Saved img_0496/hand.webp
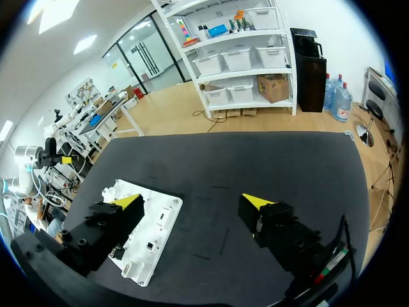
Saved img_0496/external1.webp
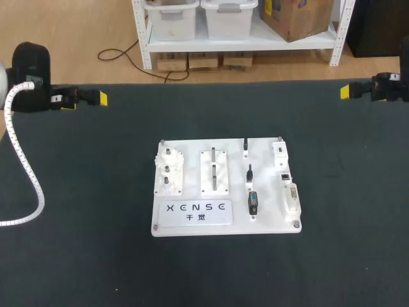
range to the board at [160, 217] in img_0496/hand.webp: 264 millimetres.
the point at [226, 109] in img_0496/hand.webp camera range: 1661 millimetres.
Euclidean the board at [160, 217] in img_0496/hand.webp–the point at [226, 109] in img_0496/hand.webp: 1611 millimetres.
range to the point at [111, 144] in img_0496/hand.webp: 706 millimetres.
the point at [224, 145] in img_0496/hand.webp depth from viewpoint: 373 millimetres.
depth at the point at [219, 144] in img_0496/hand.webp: 383 millimetres.
